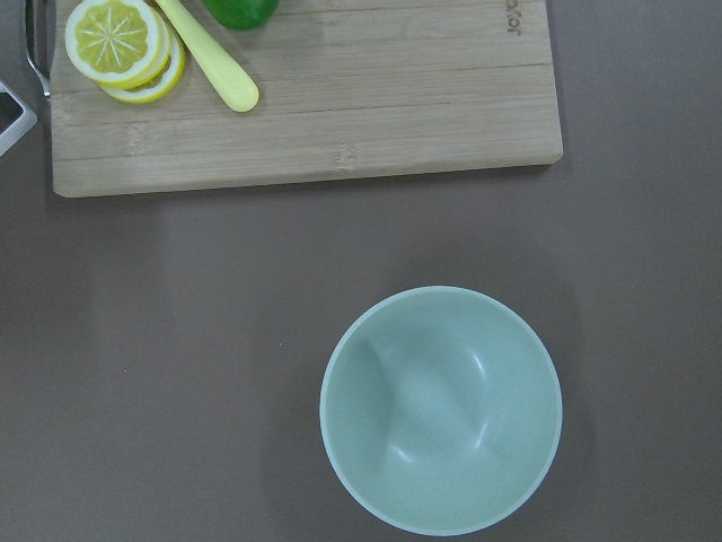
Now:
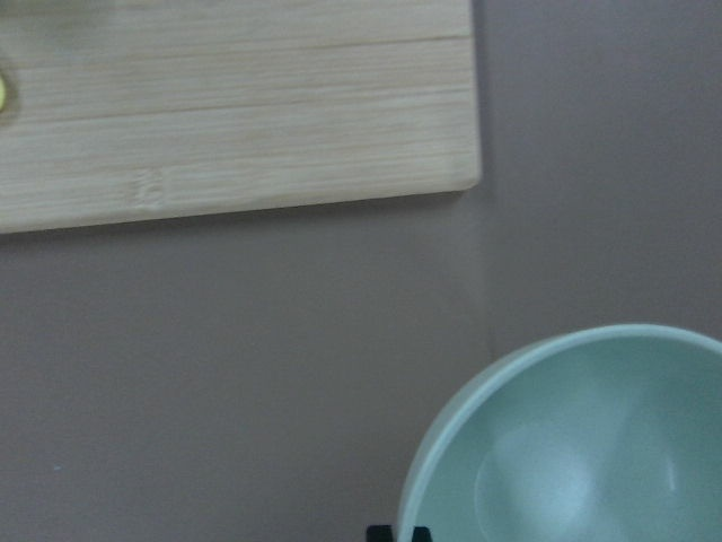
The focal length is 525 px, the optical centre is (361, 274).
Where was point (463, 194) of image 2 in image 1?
[550, 166]
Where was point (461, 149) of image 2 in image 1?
[549, 134]
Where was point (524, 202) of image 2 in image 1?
[590, 173]
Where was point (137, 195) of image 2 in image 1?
[338, 161]
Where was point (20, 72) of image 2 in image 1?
[266, 83]
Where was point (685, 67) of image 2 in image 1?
[697, 84]
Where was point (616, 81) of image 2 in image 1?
[650, 93]
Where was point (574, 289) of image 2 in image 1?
[628, 234]
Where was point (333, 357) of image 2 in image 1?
[461, 276]
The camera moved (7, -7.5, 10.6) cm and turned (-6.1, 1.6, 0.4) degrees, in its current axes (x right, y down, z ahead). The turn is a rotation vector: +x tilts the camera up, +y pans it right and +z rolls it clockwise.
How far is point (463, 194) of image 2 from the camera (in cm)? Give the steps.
Match in image 1: (550, 166)
Lens distortion: small
Without the rotation = (550, 166) rotated by (6.1, -1.6, -0.4) degrees = (538, 106)
Disparity in y = 106 - 194 = -88 px
Pixels from centre = 106 - 274 = -168 px
Depth = (focal length * move down - pixels from centre * move ahead) / disparity = (525 * (-7.5) - (-168) * 10.6) / (-88) = (-3937.5 - (-1780.8)) / (-88) = -2156.7 / (-88) = 24.5 cm
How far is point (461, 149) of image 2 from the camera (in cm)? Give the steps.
Match in image 1: (549, 134)
Lens distortion: small
Without the rotation = (549, 134) rotated by (6.1, -1.6, -0.4) degrees = (538, 73)
Disparity in x = 538 - 461 = 77 px
Pixels from centre = 538 - 361 = 177 px
Depth = (focal length * move right - pixels from centre * move ahead) / disparity = (525 * 7 - 177 * 10.6) / 77 = (3675 - 1876.2) / 77 = 1798.8 / 77 = 23.4 cm
